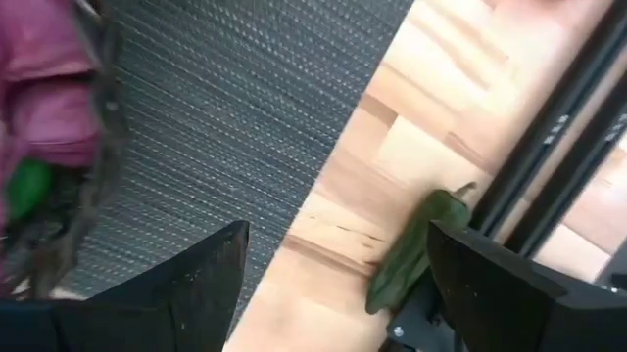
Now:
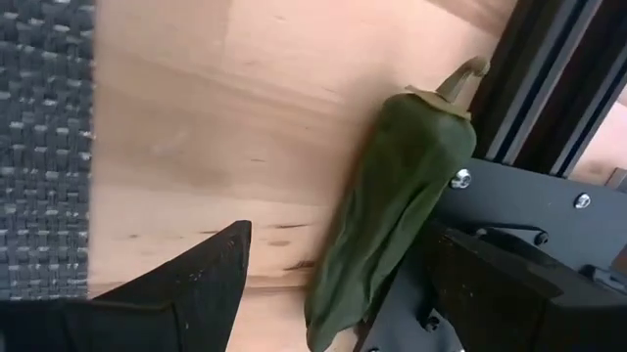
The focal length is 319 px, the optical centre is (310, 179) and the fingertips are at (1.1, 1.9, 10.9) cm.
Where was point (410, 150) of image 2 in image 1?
[439, 211]
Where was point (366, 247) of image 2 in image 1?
[406, 259]
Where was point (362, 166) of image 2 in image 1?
[417, 217]
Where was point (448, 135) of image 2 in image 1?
[458, 209]
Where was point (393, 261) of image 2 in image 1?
[420, 270]
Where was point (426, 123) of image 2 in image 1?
[448, 201]
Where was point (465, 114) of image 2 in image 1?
[467, 204]
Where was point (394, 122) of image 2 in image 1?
[434, 199]
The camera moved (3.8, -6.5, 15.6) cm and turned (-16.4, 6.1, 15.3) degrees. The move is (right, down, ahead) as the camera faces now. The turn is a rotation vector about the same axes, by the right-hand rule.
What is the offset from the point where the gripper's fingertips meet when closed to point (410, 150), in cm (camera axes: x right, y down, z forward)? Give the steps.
In image 1: (439, 211)
Lens distortion: small
Without the rotation = (439, 211) rotated by (16.4, -6.1, -15.3) degrees = (396, 90)
Shift in y = 90 - 150 = -60 px
Pixels from centre = 90 - 179 = -89 px
Depth = (focal length * move down - pixels from centre * move ahead) / shift = (319 * (-6.5) - (-89) * 15.6) / (-60) = (-2073.5 - (-1388.4)) / (-60) = -685.1 / (-60) = 11.4 cm
Right of the camera = (x - centre x) * depth / focal length = (410 - 310) * 11.4 / 319 = 3.6 cm
Down from the camera = (y - centre y) * depth / focal length = (150 - 179) * 11.4 / 319 = -1.0 cm
From the fingertips = (right, down, depth) - fingertips = (3.6, -1.0, 11.4) - (1.1, 1.9, 10.9) = (2.5, -2.9, 0.5) cm
Would the fingertips close on that exact spot? no
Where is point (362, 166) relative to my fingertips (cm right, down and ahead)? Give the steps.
In image 1: (417, 217)
Lens distortion: small
Without the rotation = (417, 217) rotated by (16.4, -6.1, -15.3) degrees = (376, 101)
Shift in y = 101 - 166 = -65 px
Pixels from centre = 101 - 179 = -78 px
Depth = (focal length * move down - pixels from centre * move ahead) / shift = (319 * (-6.5) - (-78) * 15.6) / (-65) = (-2073.5 - (-1216.8)) / (-65) = -856.7 / (-65) = 13.2 cm
Right of the camera = (x - centre x) * depth / focal length = (362 - 310) * 13.2 / 319 = 2.2 cm
Down from the camera = (y - centre y) * depth / focal length = (166 - 179) * 13.2 / 319 = -0.5 cm
From the fingertips = (right, down, depth) - fingertips = (2.2, -0.5, 13.2) - (1.1, 1.9, 10.9) = (1.1, -2.4, 2.3) cm
Would the fingertips close on that exact spot? no
